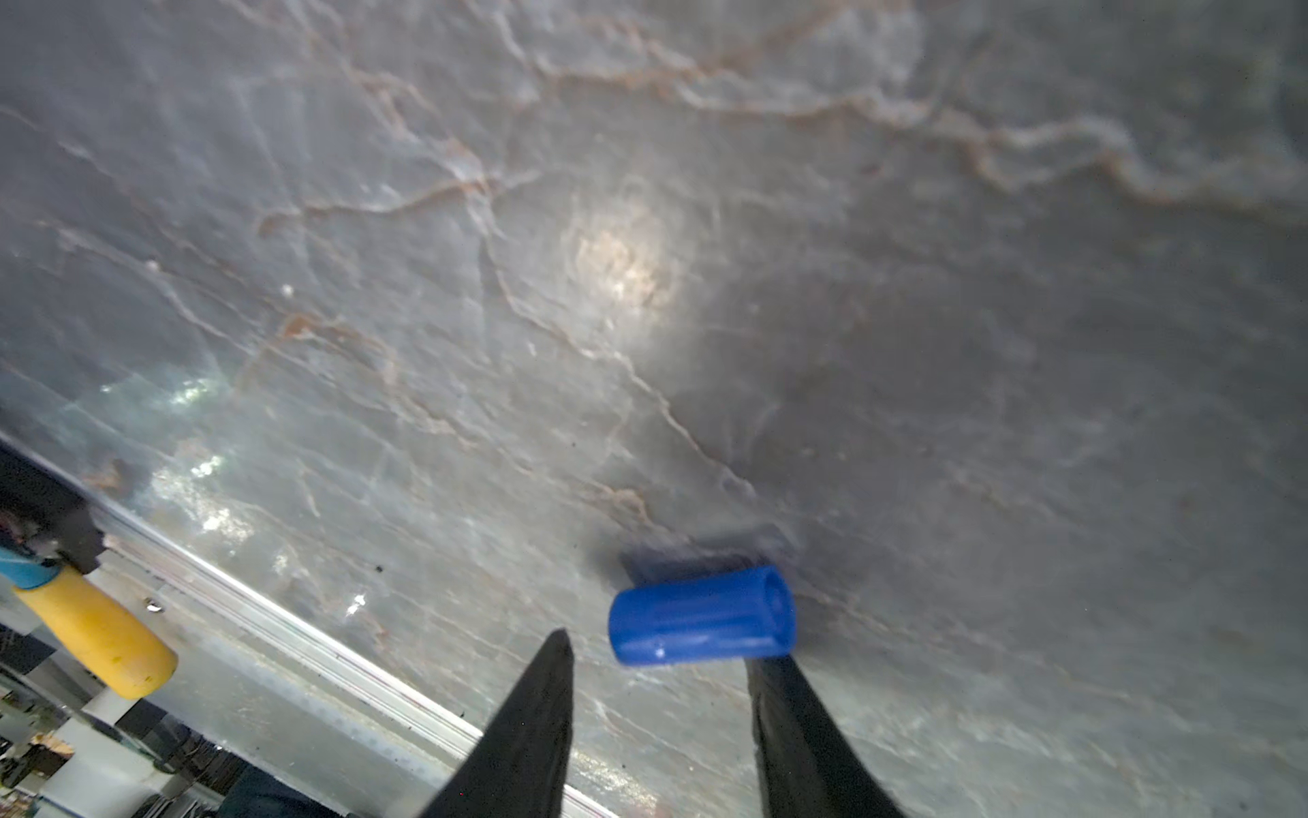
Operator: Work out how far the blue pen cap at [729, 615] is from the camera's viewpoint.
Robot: Estimated at 8.0 cm.
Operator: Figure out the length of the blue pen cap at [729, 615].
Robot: It measures roughly 3.6 cm.
